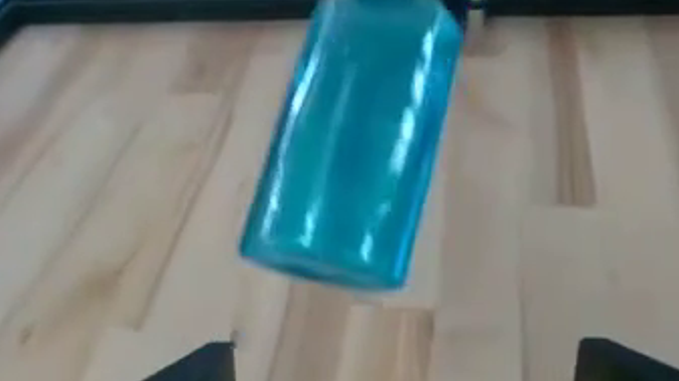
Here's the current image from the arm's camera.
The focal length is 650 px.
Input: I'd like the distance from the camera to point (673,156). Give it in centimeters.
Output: 39.9 cm.
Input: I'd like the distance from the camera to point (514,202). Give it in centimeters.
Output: 38.6 cm.
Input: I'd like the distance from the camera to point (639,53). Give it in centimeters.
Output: 48.2 cm.
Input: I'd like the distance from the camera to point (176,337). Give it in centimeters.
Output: 34.3 cm.
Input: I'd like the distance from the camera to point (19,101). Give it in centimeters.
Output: 53.1 cm.
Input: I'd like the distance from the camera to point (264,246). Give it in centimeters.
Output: 13.1 cm.
